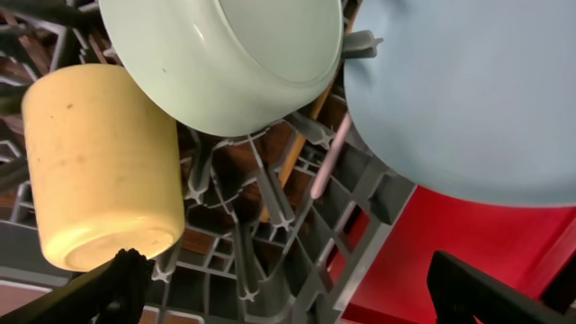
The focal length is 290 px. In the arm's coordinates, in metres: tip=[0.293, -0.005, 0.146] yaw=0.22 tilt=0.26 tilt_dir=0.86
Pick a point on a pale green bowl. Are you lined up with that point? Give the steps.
Pale green bowl: at (225, 54)
Spot straight below the gripper: (248, 148)
Offset right in the picture ≈ -0.016 m
Offset up in the picture ≈ 0.066 m
Picture right, in the arm's axes = (cos(yaw), sin(yaw)) = (cos(0.22), sin(0.22)) = (0.976, 0.218)
Picture up, in the arm's axes = (-sin(yaw), cos(yaw)) = (-0.218, 0.976)
Move = offset right · picture right + offset up · picture up = -0.016 · (0.976, 0.218) + 0.066 · (-0.218, 0.976) = (-0.030, 0.061) m
Target = tip + move = (0.293, -0.005) + (-0.030, 0.061) = (0.263, 0.056) m
Distance to move = √((-0.030)² + 0.061²) = 0.068 m
Lined up (within 0.02 m)? 0.068 ≥ 0.02, so no
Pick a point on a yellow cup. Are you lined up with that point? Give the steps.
Yellow cup: at (99, 162)
Spot straight below the gripper: (248, 148)
Offset right in the picture ≈ -0.069 m
Offset up in the picture ≈ 0.024 m (measured parallel to the ground, though from here the point appears below the landing spot)
Picture right, in the arm's axes = (cos(yaw), sin(yaw)) = (cos(0.22), sin(0.22)) = (0.976, 0.218)
Picture up, in the arm's axes = (-sin(yaw), cos(yaw)) = (-0.218, 0.976)
Move = offset right · picture right + offset up · picture up = -0.069 · (0.976, 0.218) + 0.024 · (-0.218, 0.976) = (-0.073, 0.008) m
Target = tip + move = (0.293, -0.005) + (-0.073, 0.008) = (0.220, 0.003) m
Distance to move = √((-0.073)² + 0.008²) = 0.073 m
Lined up (within 0.02 m)? 0.073 ≥ 0.02, so no
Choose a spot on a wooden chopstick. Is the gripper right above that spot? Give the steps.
Wooden chopstick: at (288, 166)
Spot straight below the gripper: (248, 148)
Offset right in the picture ≈ 0.028 m
Offset up in the picture ≈ -0.010 m
Picture right, in the arm's axes = (cos(yaw), sin(yaw)) = (cos(0.22), sin(0.22)) = (0.976, 0.218)
Picture up, in the arm's axes = (-sin(yaw), cos(yaw)) = (-0.218, 0.976)
Move = offset right · picture right + offset up · picture up = 0.028 · (0.976, 0.218) + (-0.010) · (-0.218, 0.976) = (0.030, -0.004) m
Target = tip + move = (0.293, -0.005) + (0.030, -0.004) = (0.323, -0.009) m
Distance to move = √(0.030² + (-0.004)²) = 0.030 m
Lined up (within 0.02 m)? 0.030 ≥ 0.02, so no
